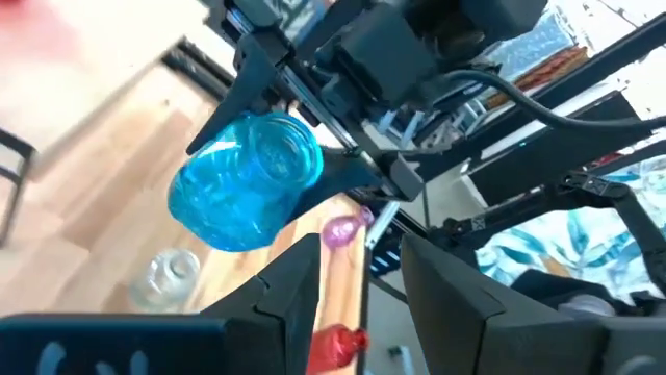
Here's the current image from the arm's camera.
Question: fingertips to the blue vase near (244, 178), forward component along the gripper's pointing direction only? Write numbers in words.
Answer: Eight centimetres

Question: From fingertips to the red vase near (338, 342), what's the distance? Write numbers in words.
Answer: Forty centimetres

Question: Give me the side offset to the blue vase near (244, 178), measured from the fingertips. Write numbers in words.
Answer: Left: six centimetres

